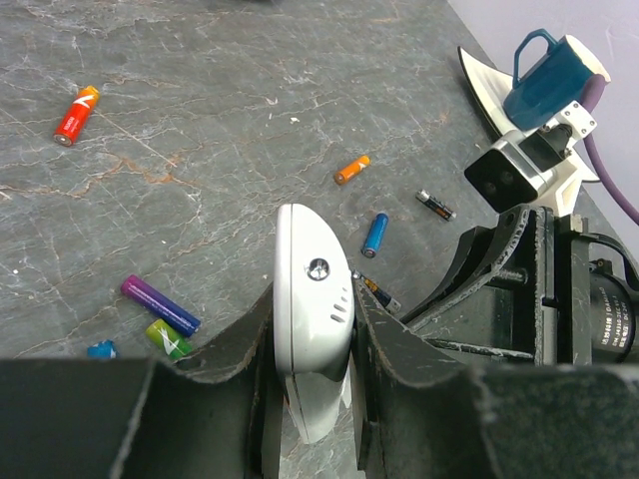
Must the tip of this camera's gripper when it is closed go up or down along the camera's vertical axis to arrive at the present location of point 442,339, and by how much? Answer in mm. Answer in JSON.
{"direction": "down", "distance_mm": 29}

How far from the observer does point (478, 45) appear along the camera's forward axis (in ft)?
2.301

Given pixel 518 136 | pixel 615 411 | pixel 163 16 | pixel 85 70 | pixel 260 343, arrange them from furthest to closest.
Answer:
pixel 163 16
pixel 85 70
pixel 518 136
pixel 260 343
pixel 615 411

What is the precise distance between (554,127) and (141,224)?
0.247 meters

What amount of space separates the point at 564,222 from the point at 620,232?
1.692 feet

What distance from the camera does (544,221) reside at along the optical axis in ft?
0.656

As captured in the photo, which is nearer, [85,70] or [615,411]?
[615,411]

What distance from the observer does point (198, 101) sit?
0.954 ft

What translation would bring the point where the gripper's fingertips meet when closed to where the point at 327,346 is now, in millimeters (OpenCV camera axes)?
(3, 5, -60)

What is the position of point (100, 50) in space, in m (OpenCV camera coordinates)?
(-0.156, -0.132, 0.268)

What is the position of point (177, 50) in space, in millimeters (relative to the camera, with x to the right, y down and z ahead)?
(-117, -150, 306)

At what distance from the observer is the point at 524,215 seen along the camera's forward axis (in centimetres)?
20.0

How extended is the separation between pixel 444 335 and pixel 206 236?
14.8 cm

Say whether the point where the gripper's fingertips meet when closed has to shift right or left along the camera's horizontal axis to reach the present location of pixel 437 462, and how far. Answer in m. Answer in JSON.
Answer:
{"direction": "right", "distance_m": 0.017}

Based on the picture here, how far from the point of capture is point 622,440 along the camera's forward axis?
31mm

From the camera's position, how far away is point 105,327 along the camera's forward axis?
0.616ft

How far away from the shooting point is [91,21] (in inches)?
10.92

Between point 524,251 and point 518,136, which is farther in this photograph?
point 518,136

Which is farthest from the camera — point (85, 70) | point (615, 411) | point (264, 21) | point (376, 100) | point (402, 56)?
point (402, 56)

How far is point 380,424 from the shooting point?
7.4cm

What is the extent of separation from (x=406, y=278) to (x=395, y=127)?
0.183 metres

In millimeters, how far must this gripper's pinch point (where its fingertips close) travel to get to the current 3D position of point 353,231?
160

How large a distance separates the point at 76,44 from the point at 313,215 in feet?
0.857

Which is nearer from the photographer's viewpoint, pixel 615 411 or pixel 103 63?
pixel 615 411

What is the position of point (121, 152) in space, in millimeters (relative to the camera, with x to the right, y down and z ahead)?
(-125, -54, 238)

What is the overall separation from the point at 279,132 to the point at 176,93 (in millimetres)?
81

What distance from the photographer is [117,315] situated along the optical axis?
0.193 m
